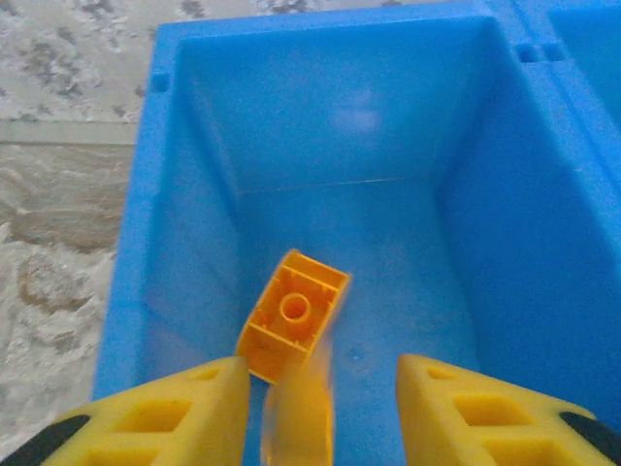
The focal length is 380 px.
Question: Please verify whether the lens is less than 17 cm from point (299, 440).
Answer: yes

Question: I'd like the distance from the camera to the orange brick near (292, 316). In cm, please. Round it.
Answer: 17 cm

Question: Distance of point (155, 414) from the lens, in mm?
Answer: 72 mm

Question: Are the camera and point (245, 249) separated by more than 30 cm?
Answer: no

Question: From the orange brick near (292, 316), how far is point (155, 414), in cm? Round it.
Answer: 10 cm

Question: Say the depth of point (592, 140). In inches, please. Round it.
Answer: 5 in

